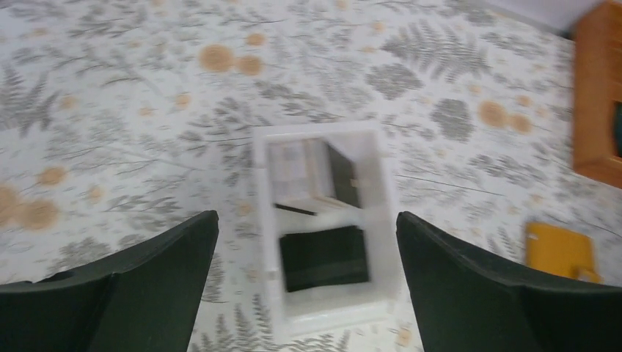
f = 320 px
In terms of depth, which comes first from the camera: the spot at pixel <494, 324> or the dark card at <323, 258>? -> The spot at pixel <494, 324> is in front.
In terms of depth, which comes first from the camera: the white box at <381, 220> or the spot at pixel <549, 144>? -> The white box at <381, 220> is in front.
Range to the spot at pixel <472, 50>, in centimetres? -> It's roughly 43.8 centimetres from the lens.
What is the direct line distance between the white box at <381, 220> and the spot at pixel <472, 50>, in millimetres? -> That's roughly 305 millimetres.
